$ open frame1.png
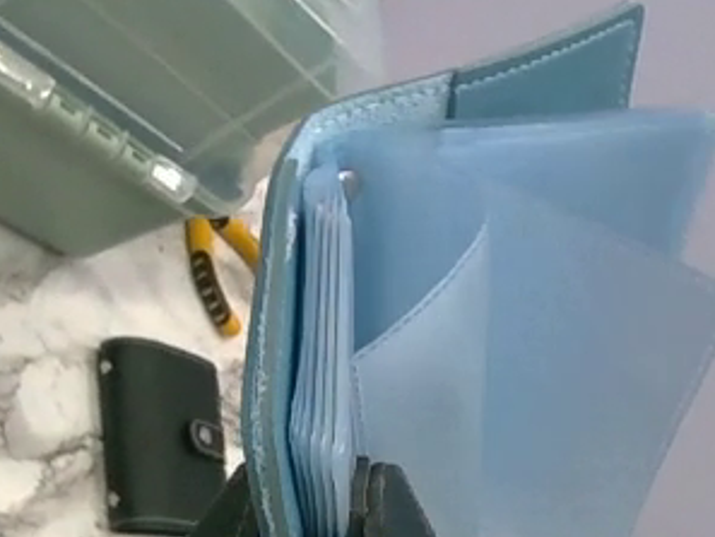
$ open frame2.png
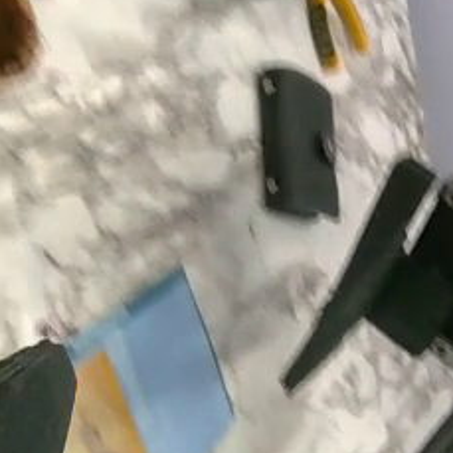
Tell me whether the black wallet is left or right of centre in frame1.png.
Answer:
left
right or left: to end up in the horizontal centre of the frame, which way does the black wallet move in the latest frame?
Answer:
left
